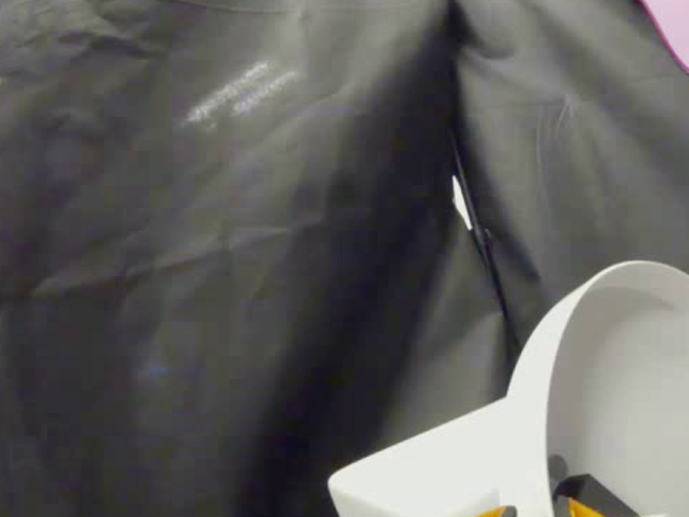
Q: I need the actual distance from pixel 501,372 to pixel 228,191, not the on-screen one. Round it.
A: 41 cm.
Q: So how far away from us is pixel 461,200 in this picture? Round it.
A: 70 cm.
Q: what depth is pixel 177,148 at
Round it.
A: 44 cm.
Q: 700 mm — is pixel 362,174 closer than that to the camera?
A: Yes.
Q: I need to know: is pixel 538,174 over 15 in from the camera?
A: Yes.
